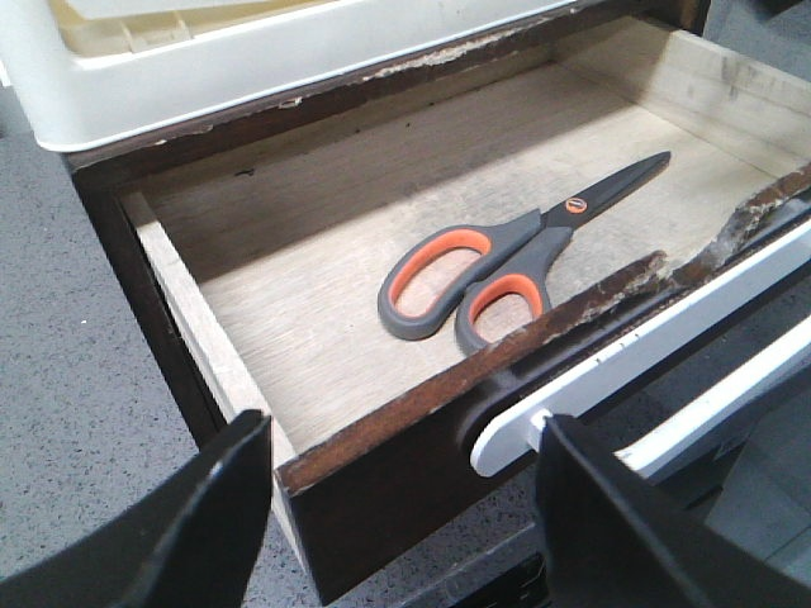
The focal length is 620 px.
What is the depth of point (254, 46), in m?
0.235
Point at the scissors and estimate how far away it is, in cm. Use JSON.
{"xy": [516, 250], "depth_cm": 31.5}
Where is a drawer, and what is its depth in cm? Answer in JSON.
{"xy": [271, 237], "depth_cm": 31.9}
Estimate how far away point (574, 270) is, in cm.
31.1
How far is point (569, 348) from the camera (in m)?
0.194
